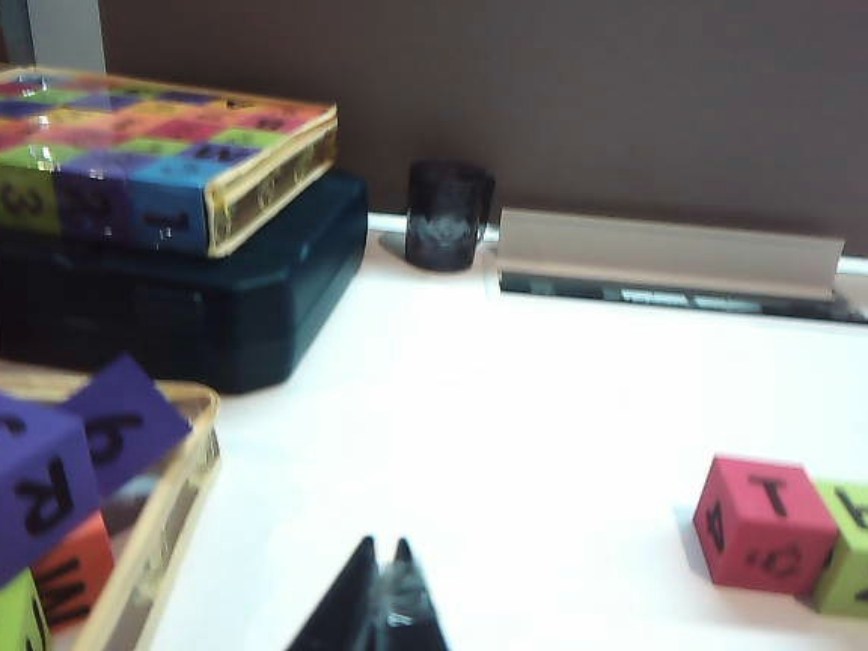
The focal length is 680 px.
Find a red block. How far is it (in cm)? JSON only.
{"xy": [73, 571], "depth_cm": 29.7}
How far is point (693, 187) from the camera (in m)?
0.738
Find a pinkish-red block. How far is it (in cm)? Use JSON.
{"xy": [766, 531], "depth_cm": 34.7}
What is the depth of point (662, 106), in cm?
69.8
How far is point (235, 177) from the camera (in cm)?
47.3
